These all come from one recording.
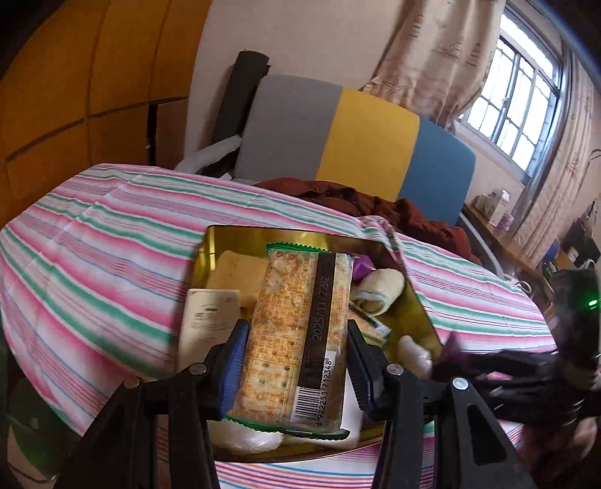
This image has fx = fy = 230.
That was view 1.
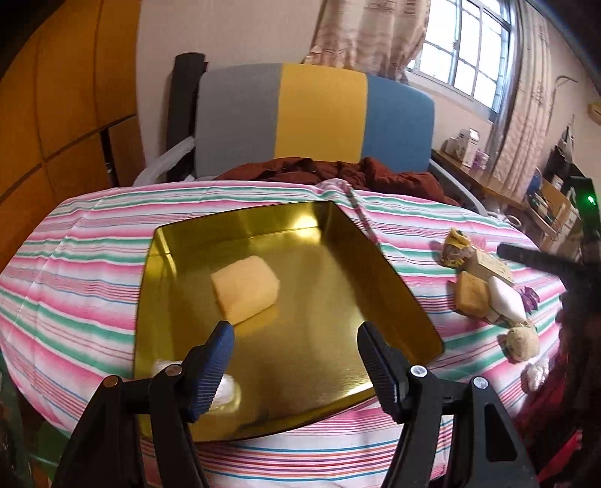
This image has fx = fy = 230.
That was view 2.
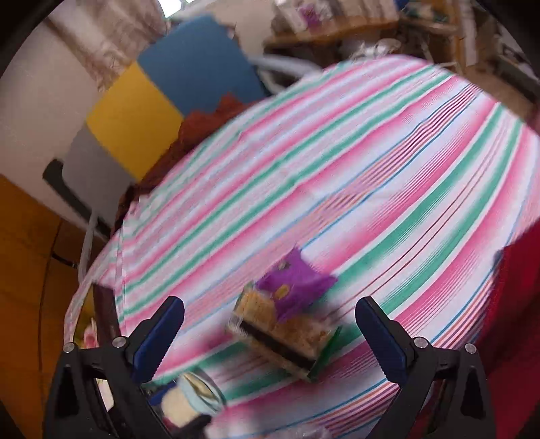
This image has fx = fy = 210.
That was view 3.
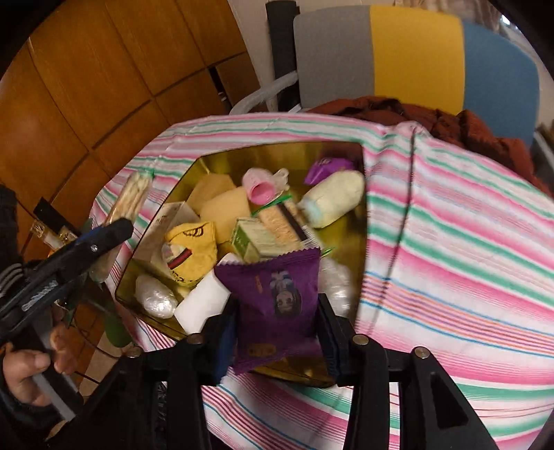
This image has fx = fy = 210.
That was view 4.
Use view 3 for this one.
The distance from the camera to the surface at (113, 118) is 0.619 metres.
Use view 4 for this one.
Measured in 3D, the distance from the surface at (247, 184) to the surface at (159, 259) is 0.149 metres.
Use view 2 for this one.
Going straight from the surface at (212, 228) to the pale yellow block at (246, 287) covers 0.129 metres.
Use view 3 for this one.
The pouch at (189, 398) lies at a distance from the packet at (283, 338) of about 0.139 metres.
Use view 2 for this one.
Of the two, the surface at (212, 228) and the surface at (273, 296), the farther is the surface at (212, 228).
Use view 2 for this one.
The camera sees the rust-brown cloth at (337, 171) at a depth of 0.879 metres.
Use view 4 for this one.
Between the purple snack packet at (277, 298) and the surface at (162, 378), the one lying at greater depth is the purple snack packet at (277, 298).
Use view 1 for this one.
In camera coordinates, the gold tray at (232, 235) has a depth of 0.310 metres.
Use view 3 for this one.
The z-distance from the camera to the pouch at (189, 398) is 0.166 metres.
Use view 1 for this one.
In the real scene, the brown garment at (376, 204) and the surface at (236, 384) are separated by 0.947 metres, point to point.
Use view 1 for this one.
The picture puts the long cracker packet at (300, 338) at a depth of 0.101 metres.
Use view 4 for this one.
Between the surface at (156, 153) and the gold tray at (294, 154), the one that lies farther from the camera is the surface at (156, 153).
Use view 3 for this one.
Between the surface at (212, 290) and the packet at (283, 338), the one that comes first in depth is the packet at (283, 338).
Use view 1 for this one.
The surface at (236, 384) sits 0.081 metres from the camera.
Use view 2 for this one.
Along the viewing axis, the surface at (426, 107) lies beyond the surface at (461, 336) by 0.550 metres.
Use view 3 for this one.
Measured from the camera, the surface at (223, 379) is 0.183 metres away.
